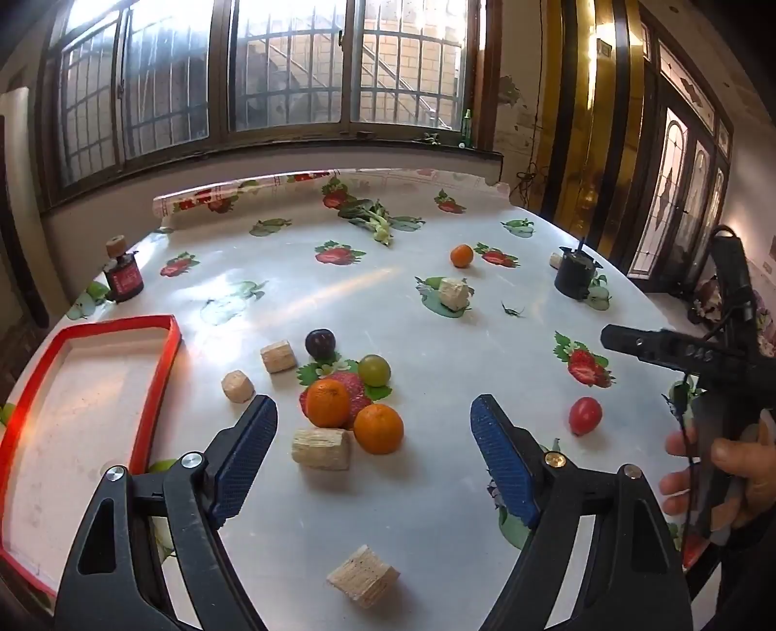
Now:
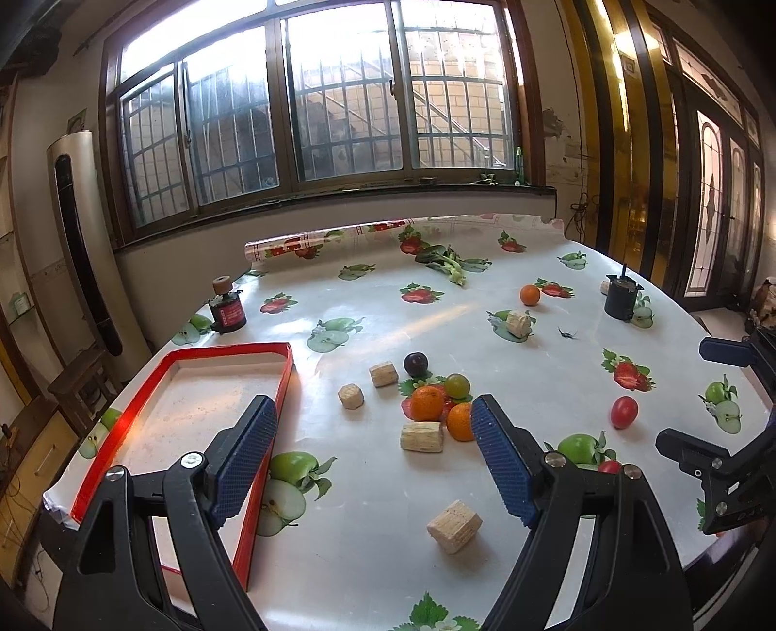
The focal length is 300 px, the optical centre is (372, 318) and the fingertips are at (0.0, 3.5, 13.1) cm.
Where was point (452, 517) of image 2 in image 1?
[358, 571]
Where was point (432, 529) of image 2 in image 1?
[333, 584]
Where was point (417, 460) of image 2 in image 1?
[317, 478]
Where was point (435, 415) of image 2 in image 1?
[339, 419]
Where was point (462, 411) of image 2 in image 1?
[374, 416]
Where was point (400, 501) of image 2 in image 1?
[296, 534]
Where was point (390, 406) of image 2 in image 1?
[286, 400]
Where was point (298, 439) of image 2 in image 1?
[176, 442]
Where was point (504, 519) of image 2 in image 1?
[432, 563]
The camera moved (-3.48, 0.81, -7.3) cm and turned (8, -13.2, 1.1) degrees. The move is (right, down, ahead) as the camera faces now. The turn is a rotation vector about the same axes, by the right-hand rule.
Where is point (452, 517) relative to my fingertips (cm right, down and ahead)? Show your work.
Match in image 1: (358, 571)
Lens distortion: too large to triangulate
Estimated depth: about 16.4 cm
Right of the camera: about 5.3 cm
Down from the camera: about 13.4 cm
Offset = (right, down, depth) - fingertips = (5.3, 13.4, 16.4) - (0.0, 3.5, 13.1) = (5.3, 9.9, 3.3) cm
Would the fingertips close on that exact spot? no
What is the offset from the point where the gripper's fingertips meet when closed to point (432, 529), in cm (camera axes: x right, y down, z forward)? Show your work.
Match in image 1: (333, 584)
Lens distortion: too large to triangulate
Estimated depth: about 16.1 cm
Right of the camera: about 4.0 cm
Down from the camera: about 14.1 cm
Offset = (right, down, depth) - fingertips = (4.0, 14.1, 16.1) - (0.0, 3.5, 13.1) = (4.0, 10.6, 3.0) cm
Would the fingertips close on that exact spot? no
